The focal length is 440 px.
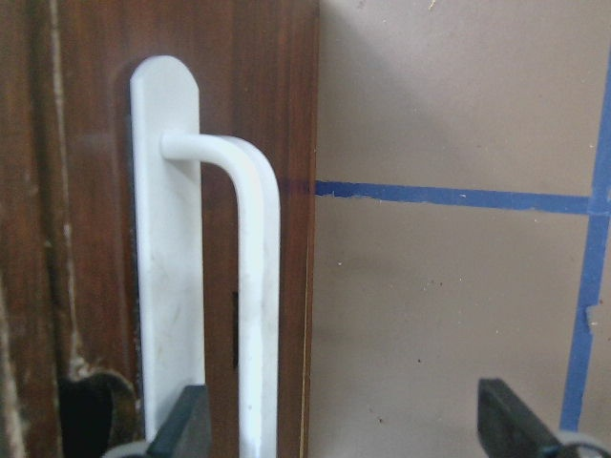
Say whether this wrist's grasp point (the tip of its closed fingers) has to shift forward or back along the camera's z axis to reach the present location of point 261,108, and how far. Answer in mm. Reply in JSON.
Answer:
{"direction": "forward", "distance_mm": 32}

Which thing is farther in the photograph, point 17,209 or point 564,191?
point 564,191

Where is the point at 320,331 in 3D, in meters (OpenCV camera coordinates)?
(0.009, 0.067, 0.295)

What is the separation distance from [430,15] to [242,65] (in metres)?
0.13

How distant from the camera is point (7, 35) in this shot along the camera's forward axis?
0.09 m

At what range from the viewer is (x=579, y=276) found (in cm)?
23.8

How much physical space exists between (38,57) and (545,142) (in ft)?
0.76

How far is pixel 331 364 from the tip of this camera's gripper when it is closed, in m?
0.14

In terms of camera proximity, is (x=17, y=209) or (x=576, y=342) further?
(x=576, y=342)

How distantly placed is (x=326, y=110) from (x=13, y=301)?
0.696ft

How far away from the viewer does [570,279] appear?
0.786ft

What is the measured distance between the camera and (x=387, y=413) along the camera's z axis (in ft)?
0.94

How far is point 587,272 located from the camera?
0.24 meters

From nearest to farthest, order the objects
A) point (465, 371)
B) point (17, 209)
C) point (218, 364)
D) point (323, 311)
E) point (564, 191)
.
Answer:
point (17, 209) → point (218, 364) → point (564, 191) → point (465, 371) → point (323, 311)

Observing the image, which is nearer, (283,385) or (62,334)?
(62,334)

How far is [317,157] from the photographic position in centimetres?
27.8

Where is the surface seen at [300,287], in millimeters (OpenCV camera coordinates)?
(-4, 34, 266)

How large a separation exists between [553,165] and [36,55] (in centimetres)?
23.5

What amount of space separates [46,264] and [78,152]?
0.03 metres

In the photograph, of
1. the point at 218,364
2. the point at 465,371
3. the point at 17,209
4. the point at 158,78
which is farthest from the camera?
the point at 465,371

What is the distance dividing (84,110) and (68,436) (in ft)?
0.27

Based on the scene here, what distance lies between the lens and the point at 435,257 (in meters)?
0.26

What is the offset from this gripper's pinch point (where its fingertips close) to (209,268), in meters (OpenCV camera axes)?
(-0.048, -0.044, 0.002)

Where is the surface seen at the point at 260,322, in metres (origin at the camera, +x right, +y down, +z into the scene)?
(-0.013, 0.025, 0.122)

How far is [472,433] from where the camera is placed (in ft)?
0.89

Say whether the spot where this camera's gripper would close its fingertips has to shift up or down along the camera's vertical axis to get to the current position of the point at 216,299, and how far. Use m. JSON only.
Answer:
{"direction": "up", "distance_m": 0.032}

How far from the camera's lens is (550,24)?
22.5 cm
